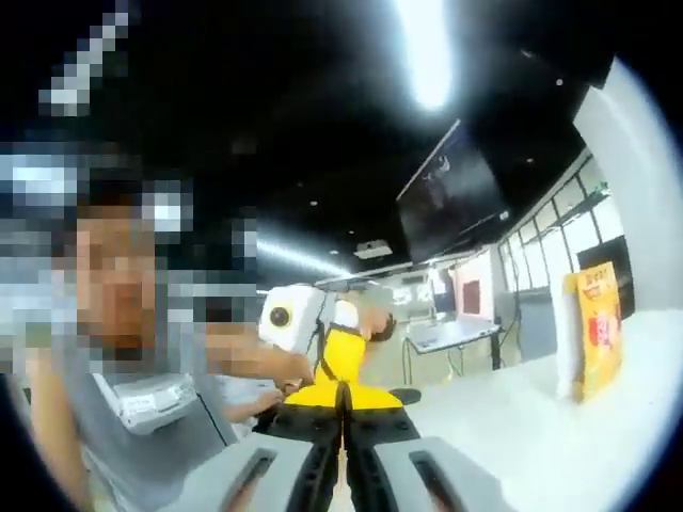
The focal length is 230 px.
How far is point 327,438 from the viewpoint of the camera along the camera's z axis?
6.3cm

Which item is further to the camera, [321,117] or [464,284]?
[321,117]

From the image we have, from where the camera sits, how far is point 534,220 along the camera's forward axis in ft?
10.911

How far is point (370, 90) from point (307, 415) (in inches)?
84.97

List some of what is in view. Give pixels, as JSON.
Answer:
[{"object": "tabletop", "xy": [556, 438]}, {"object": "orange bag", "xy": [594, 330]}]

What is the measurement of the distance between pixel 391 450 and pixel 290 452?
31 mm

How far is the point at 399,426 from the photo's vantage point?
6.9cm

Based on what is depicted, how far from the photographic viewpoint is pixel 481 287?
0.642 meters

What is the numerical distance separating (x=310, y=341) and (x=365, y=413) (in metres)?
0.155

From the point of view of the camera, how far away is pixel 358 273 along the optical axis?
517.9cm

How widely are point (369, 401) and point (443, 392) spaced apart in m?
0.539

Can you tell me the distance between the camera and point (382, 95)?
59.08 inches

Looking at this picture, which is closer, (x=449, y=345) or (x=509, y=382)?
(x=509, y=382)

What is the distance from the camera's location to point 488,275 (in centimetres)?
59.7

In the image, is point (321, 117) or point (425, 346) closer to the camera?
point (425, 346)

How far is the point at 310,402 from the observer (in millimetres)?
88

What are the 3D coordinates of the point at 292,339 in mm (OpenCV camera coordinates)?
(-53, 67, 225)

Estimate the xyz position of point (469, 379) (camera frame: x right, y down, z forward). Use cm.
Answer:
(36.2, 29.8, 53.0)
